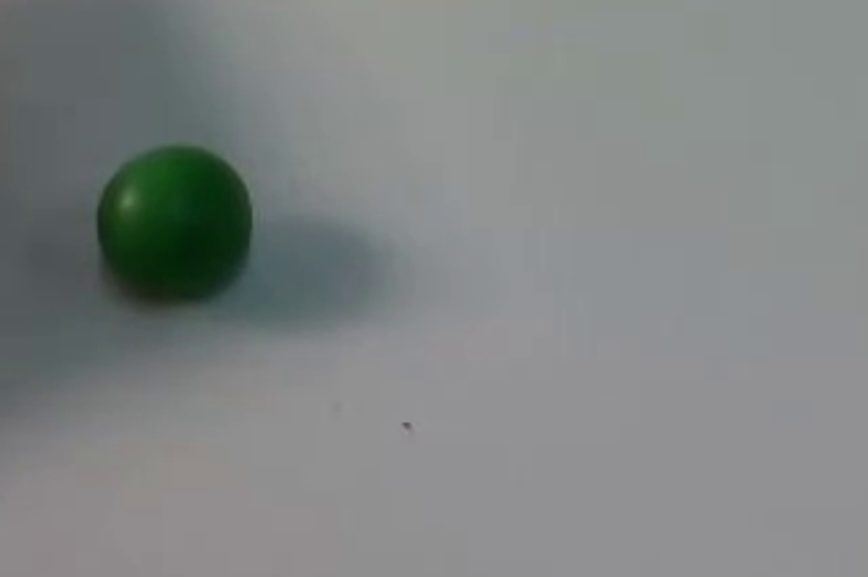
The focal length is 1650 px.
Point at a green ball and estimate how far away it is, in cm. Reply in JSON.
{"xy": [177, 207], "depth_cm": 46.6}
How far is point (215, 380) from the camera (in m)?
0.463
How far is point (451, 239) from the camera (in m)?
0.497
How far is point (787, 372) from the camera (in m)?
0.460
